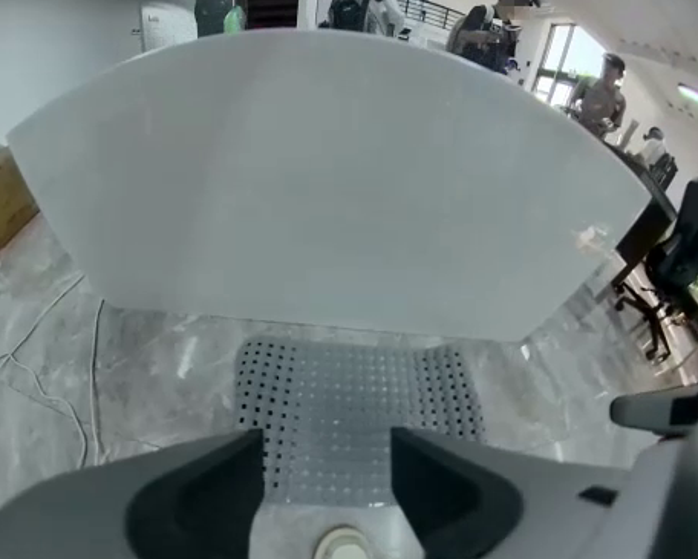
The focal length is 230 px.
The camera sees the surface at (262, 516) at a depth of 10.8in.
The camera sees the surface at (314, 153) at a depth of 12.5in.
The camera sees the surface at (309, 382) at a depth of 18.7in.
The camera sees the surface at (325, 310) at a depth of 21.6in.
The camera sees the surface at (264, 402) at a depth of 16.8in.
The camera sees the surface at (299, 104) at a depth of 10.6in.
